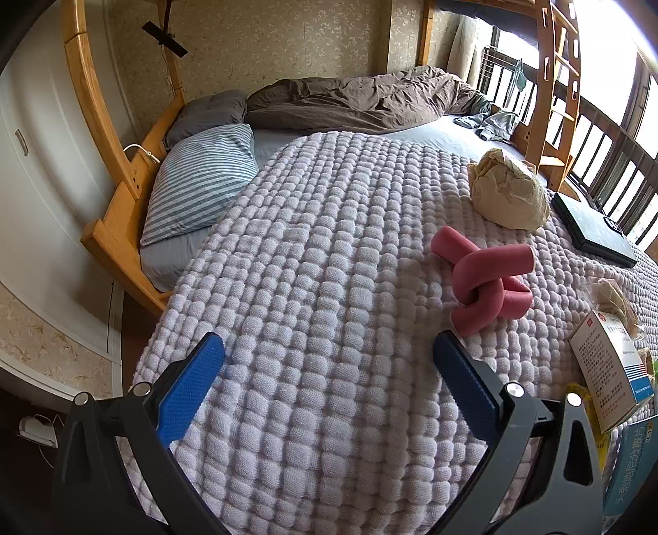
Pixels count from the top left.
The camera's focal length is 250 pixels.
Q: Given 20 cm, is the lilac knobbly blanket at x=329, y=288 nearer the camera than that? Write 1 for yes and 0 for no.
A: 1
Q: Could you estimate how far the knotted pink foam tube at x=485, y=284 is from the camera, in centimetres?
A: 9.6
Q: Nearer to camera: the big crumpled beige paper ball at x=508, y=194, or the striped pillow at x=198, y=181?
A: big crumpled beige paper ball
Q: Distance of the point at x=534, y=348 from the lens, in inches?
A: 3.9
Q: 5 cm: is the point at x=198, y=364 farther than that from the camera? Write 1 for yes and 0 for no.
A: 1
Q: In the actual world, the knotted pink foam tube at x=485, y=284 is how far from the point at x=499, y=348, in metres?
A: 0.038
